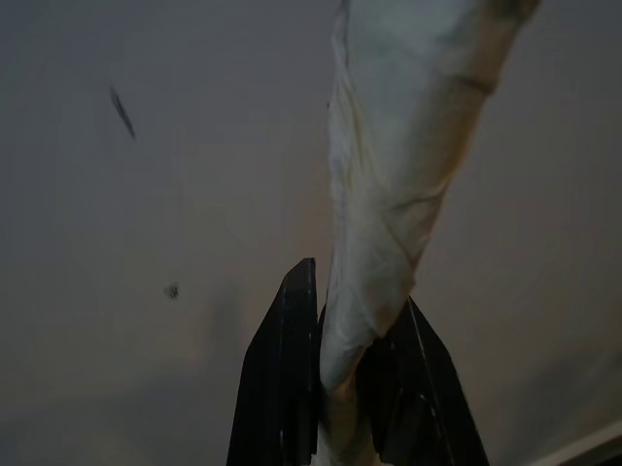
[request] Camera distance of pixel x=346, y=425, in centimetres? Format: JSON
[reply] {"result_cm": 7.7}
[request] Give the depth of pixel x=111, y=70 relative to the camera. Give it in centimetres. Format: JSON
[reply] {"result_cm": 19.7}
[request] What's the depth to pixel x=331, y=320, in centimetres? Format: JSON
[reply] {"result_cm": 6.9}
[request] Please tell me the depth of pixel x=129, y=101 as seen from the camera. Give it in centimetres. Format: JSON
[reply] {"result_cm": 20.6}
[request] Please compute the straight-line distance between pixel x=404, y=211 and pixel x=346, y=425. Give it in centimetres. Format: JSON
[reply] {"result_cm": 4.5}
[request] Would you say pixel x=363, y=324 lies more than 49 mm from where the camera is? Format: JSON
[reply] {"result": true}
